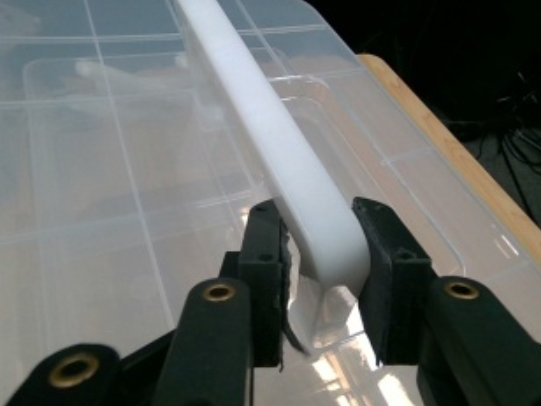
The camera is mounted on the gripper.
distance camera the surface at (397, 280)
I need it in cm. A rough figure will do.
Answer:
Along the camera's viewing axis, the surface at (397, 280) is 8 cm out.
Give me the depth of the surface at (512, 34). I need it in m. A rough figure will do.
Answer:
The surface at (512, 34) lies at roughly 1.27 m from the camera.
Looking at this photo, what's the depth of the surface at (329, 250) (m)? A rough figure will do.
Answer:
The surface at (329, 250) appears at a camera distance of 0.09 m.
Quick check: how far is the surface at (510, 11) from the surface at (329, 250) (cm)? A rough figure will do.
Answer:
Straight-line distance, the surface at (510, 11) to the surface at (329, 250): 155 cm.
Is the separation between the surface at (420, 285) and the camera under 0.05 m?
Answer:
No.
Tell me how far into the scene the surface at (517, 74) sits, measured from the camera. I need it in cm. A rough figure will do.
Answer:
The z-distance from the camera to the surface at (517, 74) is 135 cm.
